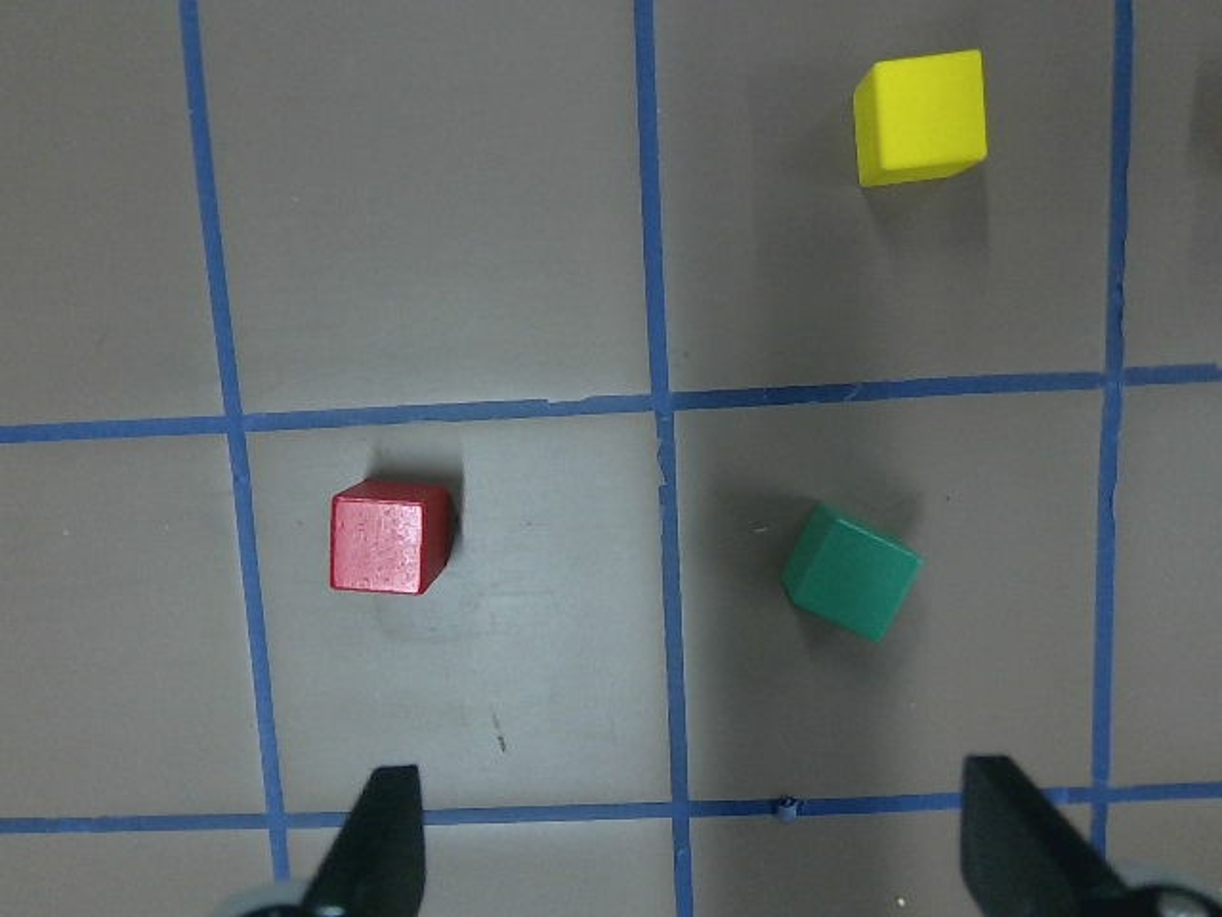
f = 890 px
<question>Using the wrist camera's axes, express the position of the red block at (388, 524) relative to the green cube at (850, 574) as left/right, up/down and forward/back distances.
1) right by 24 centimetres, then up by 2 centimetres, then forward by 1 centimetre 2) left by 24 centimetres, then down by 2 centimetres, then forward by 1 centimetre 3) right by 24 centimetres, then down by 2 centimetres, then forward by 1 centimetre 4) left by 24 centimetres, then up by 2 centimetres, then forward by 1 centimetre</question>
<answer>4</answer>
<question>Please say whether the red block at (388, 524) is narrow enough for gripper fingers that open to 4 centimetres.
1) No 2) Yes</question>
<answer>1</answer>
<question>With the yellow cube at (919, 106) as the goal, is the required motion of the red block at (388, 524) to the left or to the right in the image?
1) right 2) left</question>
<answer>1</answer>
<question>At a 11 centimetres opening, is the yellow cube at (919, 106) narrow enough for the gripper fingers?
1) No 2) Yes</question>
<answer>2</answer>
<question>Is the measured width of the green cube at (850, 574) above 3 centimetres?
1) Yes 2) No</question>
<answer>1</answer>
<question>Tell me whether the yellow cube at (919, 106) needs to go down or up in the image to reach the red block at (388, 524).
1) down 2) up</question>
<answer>1</answer>
